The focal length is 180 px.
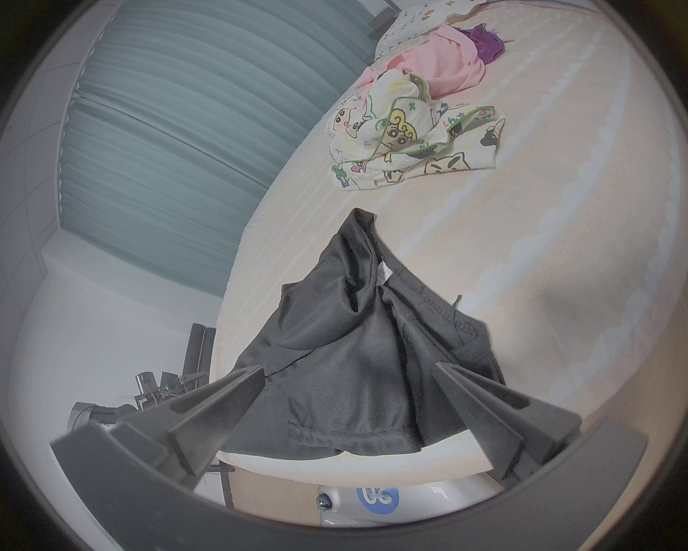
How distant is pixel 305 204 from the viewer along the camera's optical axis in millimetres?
419

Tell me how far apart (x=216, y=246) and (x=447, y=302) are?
7.398 ft

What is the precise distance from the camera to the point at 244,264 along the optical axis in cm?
75.9

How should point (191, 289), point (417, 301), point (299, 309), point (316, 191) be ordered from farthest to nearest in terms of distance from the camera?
point (191, 289)
point (316, 191)
point (299, 309)
point (417, 301)

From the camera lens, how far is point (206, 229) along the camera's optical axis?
161.5 cm

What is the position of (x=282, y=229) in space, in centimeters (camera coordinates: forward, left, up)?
(48.5, 16.7, 12.5)

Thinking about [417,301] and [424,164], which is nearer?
[417,301]

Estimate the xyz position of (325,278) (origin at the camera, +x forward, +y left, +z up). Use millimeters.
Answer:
(217, 21, -3)

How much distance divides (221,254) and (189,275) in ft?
1.929

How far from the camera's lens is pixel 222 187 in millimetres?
1382

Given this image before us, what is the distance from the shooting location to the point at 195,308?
6.373 ft

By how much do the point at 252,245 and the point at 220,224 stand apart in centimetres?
126.5

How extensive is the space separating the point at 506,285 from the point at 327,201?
307mm

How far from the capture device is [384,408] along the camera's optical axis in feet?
0.347

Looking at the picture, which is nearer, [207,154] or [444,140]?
[444,140]

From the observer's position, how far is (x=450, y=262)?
0.128 m

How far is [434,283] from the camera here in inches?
5.24

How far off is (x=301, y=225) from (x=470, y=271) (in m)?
0.341

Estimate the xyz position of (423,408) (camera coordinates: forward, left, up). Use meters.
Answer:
(0.094, -0.049, -0.081)

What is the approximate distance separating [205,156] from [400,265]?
1826mm

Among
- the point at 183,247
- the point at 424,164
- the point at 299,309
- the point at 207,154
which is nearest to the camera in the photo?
the point at 424,164

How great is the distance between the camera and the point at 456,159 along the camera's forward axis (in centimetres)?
14.0
